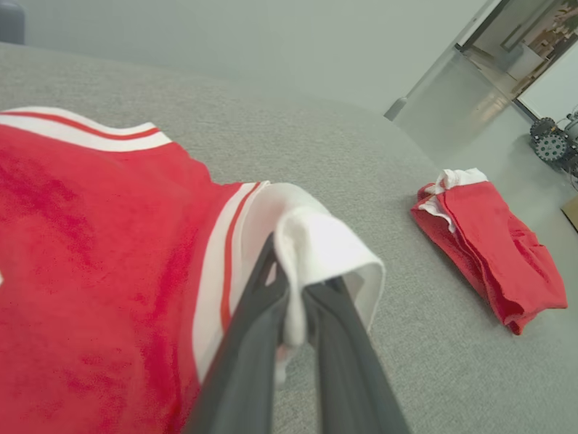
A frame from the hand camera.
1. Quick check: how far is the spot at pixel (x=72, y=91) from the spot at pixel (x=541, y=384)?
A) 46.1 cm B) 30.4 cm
A) 46.1 cm
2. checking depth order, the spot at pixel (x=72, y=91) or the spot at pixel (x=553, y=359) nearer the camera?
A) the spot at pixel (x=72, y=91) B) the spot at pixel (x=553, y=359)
A) the spot at pixel (x=72, y=91)
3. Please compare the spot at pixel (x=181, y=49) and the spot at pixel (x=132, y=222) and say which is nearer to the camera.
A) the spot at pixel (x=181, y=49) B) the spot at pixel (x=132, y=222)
B) the spot at pixel (x=132, y=222)
